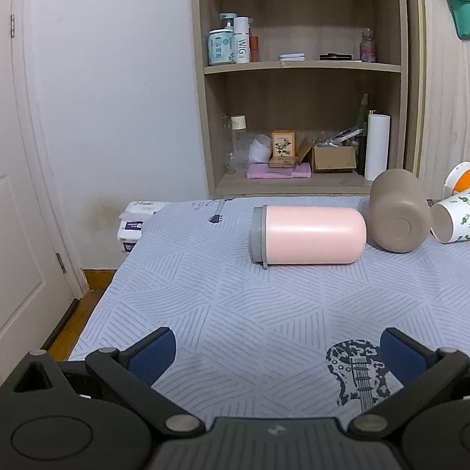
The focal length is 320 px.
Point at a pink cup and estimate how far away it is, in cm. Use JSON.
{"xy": [309, 235], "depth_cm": 31.8}
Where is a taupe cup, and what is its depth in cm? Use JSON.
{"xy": [399, 216], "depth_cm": 33.1}
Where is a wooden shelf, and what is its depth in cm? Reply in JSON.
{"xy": [301, 98], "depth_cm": 92.0}
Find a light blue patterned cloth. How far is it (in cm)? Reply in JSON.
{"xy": [271, 300], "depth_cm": 29.8}
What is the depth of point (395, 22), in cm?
58.0
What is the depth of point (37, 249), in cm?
113.5
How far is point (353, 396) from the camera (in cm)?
20.1
